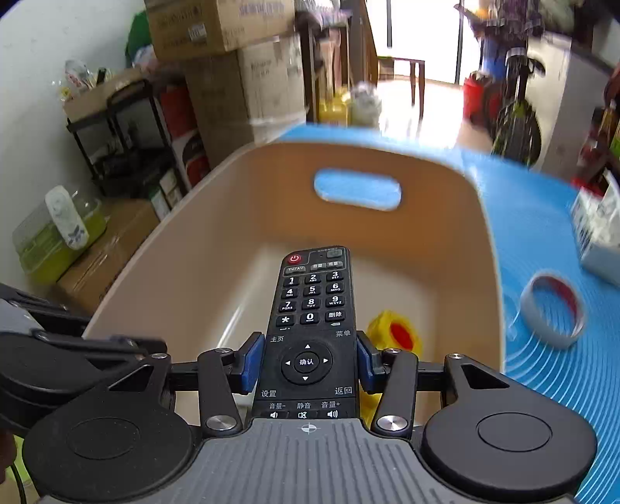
What's the z-distance of the black rectangular remote control seen at (310, 310) from the camera? Roughly is fine. Spell it out.

Five inches.

What's the z-distance of the red core seen at (552, 310) from the camera? Roughly is fine. Spell it out.

Nine inches.

What's the z-distance of the point at (527, 103) from the camera? Roughly is fine. Spell it out.

Twenty-four inches.

What's the z-distance of the yellow toy seen at (391, 329) from the camera? Roughly is fine. Spell it out.

Eight inches.

